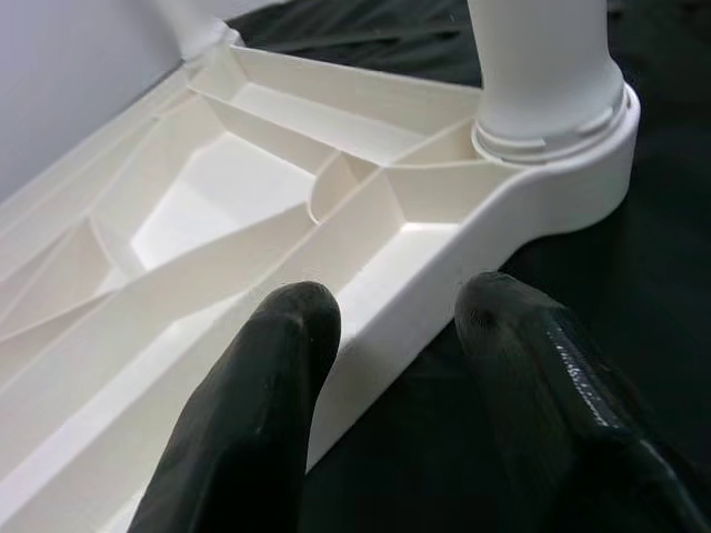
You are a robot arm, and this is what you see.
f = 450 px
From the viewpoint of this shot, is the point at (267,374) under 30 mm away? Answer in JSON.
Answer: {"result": false}
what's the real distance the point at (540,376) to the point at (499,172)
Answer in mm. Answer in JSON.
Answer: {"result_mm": 97}
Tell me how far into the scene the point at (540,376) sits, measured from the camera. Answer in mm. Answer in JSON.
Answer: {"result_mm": 63}
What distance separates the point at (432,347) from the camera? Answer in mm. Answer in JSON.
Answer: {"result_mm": 139}
